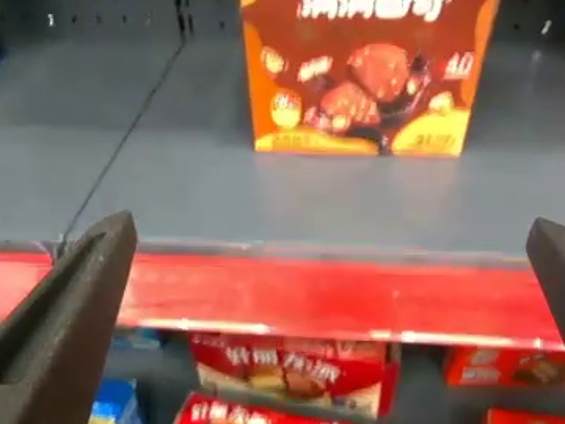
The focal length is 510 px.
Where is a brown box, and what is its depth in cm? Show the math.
Pixel: (366, 33)
Opposite edges: (247, 60), (482, 60)
Apparent size = 482 - 247 = 235 px
Real size ~ 13.5 cm
Distance = focal length * real size / apparent size = 510 * 13.5 / 235 = 29.3 cm
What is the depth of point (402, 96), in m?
0.310
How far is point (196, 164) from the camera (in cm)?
33.9
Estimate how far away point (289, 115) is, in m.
0.325
